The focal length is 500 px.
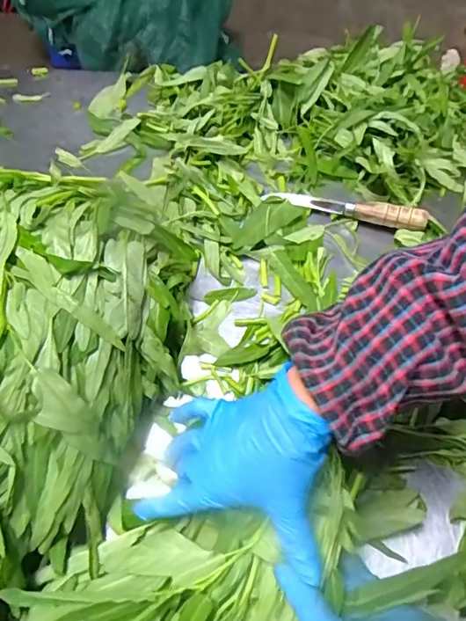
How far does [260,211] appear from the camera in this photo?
1.992 ft

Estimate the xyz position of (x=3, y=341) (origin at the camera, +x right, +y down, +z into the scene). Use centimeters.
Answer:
(-17.9, 2.4, 38.9)

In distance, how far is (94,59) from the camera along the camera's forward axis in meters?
1.713

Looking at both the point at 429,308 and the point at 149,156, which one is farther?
the point at 149,156

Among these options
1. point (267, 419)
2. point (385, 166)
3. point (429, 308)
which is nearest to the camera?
point (429, 308)

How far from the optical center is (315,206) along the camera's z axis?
2.044 ft

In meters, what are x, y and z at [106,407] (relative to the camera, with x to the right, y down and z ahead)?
(-0.107, 0.082, 0.422)

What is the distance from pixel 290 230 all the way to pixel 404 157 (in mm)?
170

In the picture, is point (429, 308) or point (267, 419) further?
point (267, 419)

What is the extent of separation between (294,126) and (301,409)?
18.93 inches

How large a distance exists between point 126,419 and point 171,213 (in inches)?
11.84

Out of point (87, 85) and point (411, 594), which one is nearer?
point (411, 594)

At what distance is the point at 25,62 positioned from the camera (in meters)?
1.872

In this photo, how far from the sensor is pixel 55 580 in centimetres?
38.5

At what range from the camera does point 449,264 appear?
298 millimetres

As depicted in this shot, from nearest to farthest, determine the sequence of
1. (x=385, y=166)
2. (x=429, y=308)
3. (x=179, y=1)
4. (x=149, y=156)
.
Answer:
(x=429, y=308) → (x=385, y=166) → (x=149, y=156) → (x=179, y=1)

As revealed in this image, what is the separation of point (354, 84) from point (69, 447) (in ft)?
1.868

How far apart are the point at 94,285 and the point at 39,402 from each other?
0.113m

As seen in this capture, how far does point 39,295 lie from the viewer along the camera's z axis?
42.1 centimetres

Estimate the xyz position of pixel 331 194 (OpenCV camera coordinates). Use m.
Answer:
(0.131, -0.155, 0.667)

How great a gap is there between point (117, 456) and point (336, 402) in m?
0.222

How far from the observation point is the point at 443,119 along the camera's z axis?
640 millimetres

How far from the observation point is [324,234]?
23.62 inches
